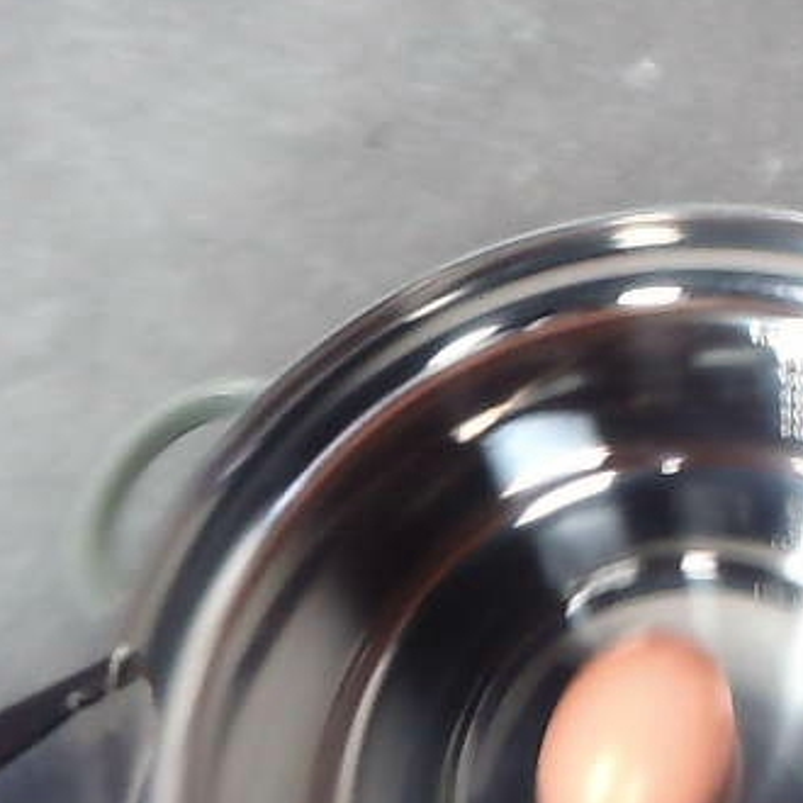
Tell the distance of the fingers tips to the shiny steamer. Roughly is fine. about 0.14 m
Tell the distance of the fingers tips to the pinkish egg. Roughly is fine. about 0.12 m
